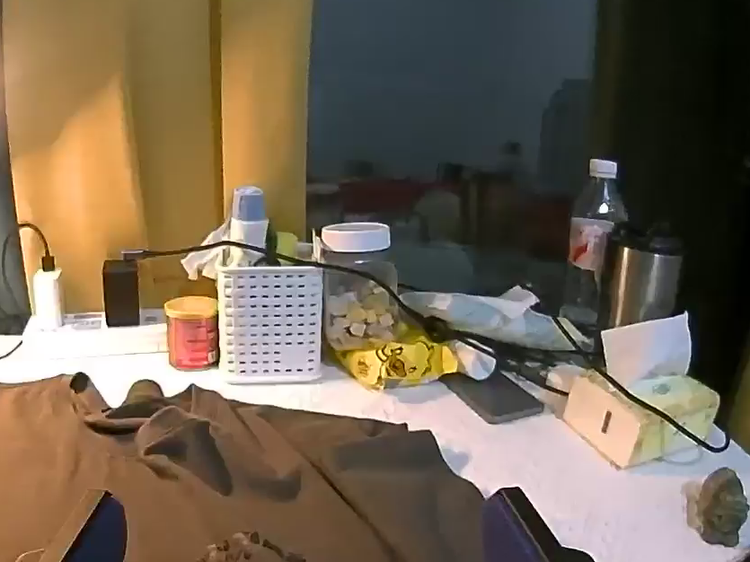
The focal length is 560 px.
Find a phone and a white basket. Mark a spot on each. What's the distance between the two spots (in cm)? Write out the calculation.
Phone: pixel (497, 399), depth ≈ 47.6 cm
White basket: pixel (267, 306), depth ≈ 48.9 cm
Offset across the image ≈ 22.2 cm
Depth offset = 48.9 - 47.6 = 1.3 cm
Total distance = sqrt(offset across the image^2 + depth offset^2) = sqrt(22.2^2 + 1.3^2) = 22.2 cm
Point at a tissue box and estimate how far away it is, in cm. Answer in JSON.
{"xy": [606, 420], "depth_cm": 39.2}
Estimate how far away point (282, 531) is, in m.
0.32
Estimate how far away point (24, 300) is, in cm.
59.1
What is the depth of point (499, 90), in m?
0.77
